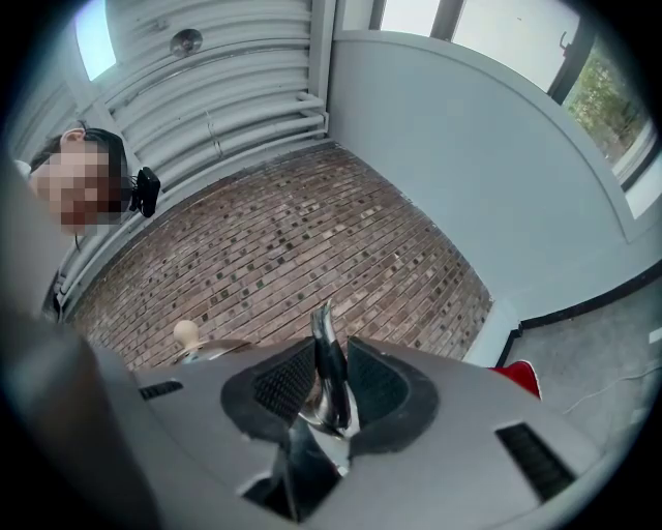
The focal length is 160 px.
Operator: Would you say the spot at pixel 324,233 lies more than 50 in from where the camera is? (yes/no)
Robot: No.
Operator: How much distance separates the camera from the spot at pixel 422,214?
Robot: Roughly 111.6 cm.
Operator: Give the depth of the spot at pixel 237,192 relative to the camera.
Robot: Roughly 105.9 cm.
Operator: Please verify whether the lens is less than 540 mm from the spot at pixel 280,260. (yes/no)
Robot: No.
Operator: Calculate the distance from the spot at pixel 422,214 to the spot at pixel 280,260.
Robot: Roughly 111.5 cm.
